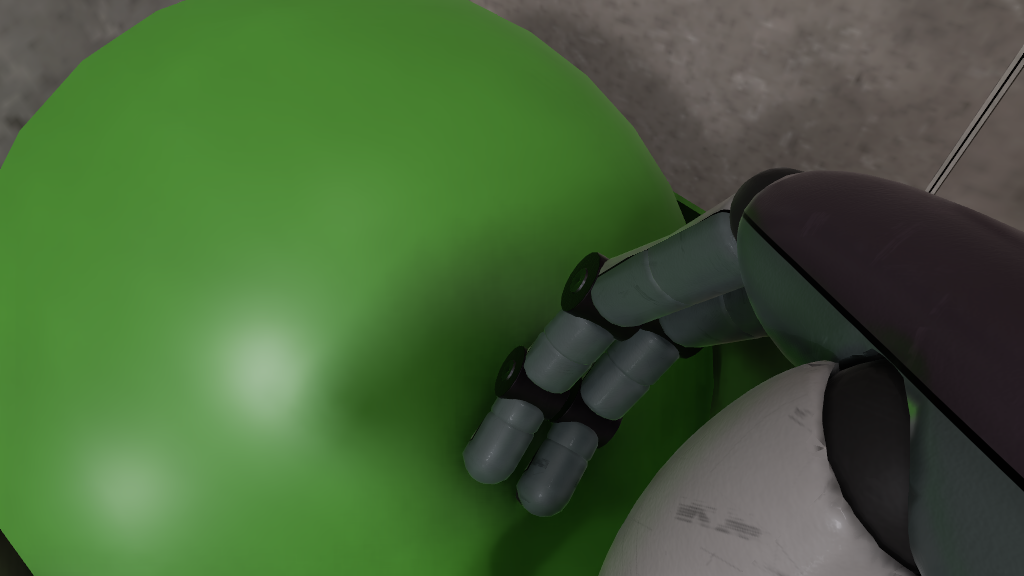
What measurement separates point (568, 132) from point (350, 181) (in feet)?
0.248

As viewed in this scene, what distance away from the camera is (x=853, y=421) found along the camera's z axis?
78 mm

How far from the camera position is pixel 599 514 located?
0.725 feet

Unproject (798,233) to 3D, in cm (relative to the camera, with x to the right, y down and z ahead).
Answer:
(3.8, -0.7, 10.4)

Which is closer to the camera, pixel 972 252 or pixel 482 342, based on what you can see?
pixel 972 252

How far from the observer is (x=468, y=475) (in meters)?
0.201

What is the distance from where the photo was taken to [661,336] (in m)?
0.188

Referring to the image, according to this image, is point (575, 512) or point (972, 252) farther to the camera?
point (575, 512)

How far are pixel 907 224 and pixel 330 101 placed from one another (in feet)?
0.519

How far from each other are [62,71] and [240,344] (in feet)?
0.580

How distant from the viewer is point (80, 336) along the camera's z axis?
17.7cm

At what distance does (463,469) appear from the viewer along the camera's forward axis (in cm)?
20.0

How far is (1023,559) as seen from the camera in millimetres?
59

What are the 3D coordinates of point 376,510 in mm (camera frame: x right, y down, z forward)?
(-34, 55, 191)

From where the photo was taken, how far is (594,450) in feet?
0.658

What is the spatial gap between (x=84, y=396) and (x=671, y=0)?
0.334 metres

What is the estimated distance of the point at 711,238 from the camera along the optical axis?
0.136 m

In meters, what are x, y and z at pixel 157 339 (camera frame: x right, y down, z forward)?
(-0.083, 0.012, 0.181)

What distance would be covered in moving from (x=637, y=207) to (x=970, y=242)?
0.168 m

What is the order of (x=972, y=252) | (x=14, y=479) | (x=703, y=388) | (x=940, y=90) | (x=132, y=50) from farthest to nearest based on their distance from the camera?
(x=940, y=90), (x=703, y=388), (x=132, y=50), (x=14, y=479), (x=972, y=252)

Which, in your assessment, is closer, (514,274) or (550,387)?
(550,387)

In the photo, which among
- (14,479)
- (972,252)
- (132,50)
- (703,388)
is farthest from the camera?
(703,388)

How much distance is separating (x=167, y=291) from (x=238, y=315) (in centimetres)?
1.7
